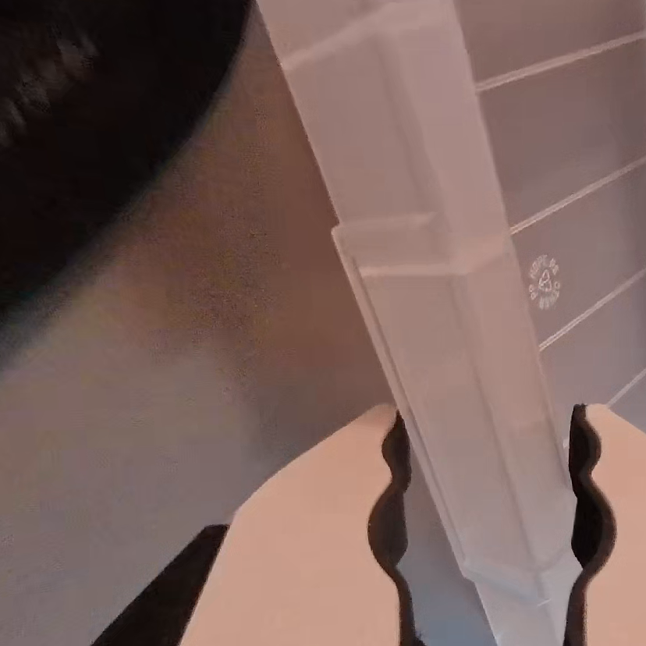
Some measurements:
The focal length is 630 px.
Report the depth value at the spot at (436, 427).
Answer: 11.8 cm
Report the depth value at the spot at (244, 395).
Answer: 13.4 cm
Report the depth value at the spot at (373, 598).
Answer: 7.6 cm
